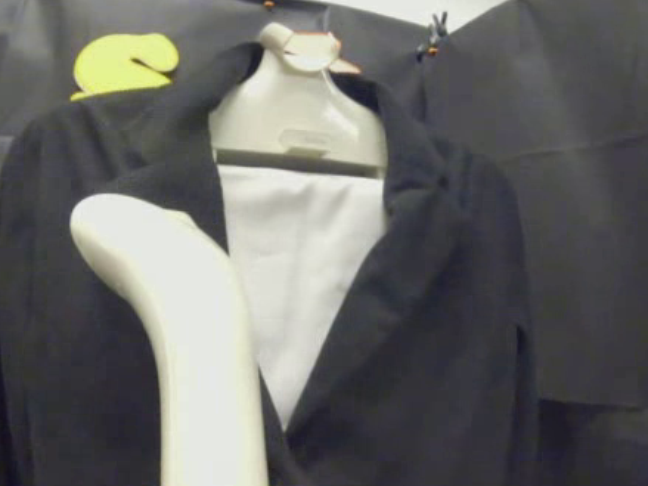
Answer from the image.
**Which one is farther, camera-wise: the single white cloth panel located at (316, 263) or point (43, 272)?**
the single white cloth panel located at (316, 263)

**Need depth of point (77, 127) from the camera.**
27 cm

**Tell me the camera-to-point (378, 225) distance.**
31 cm

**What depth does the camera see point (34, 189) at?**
25 cm

